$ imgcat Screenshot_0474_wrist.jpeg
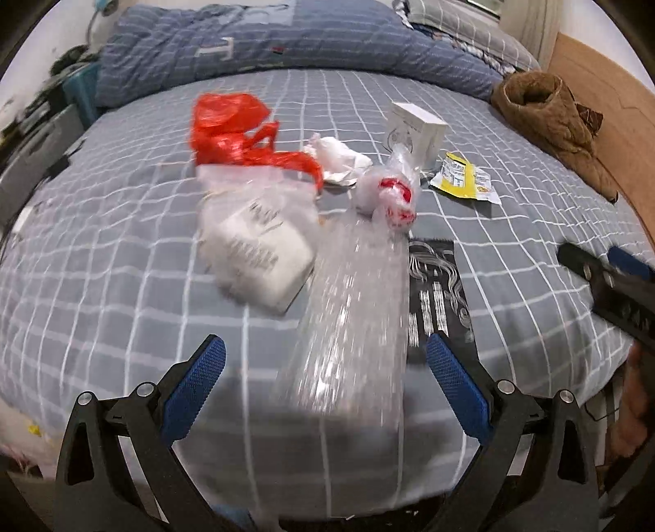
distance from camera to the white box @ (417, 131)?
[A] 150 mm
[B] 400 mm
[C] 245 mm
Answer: C
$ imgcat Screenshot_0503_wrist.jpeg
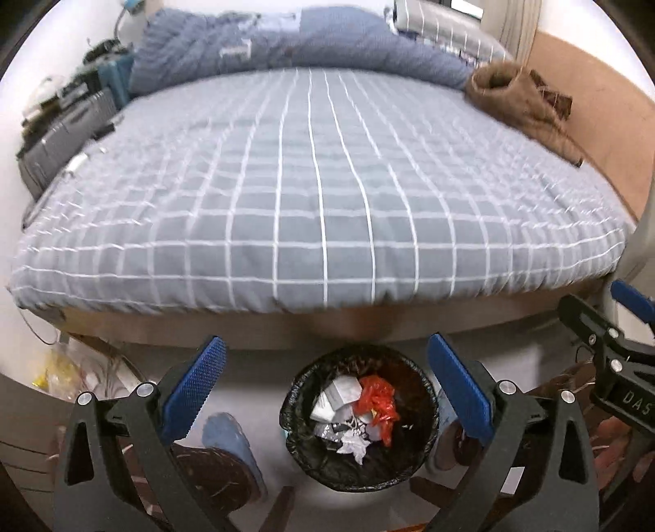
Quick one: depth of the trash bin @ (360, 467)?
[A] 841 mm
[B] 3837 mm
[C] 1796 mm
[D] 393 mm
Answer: D
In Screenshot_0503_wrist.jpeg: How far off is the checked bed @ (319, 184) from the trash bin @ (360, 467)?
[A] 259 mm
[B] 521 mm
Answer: B
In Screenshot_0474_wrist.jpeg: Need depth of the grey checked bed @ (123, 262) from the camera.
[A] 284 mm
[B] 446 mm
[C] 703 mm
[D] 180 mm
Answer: D
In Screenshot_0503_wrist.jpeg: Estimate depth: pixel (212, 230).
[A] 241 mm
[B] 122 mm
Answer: A
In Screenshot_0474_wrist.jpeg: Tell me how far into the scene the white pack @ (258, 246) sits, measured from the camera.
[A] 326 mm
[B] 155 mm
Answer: B
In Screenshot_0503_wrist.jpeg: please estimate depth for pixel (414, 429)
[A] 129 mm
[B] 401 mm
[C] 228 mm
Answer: B
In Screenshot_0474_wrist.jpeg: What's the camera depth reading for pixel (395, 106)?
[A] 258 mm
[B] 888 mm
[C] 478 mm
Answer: A
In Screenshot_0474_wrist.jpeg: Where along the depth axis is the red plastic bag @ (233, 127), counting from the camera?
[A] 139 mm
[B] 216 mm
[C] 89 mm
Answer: B
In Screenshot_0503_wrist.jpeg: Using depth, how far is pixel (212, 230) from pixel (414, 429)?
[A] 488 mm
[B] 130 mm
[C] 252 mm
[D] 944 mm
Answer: A
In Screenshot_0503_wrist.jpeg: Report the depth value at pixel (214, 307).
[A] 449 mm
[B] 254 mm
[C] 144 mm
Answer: B
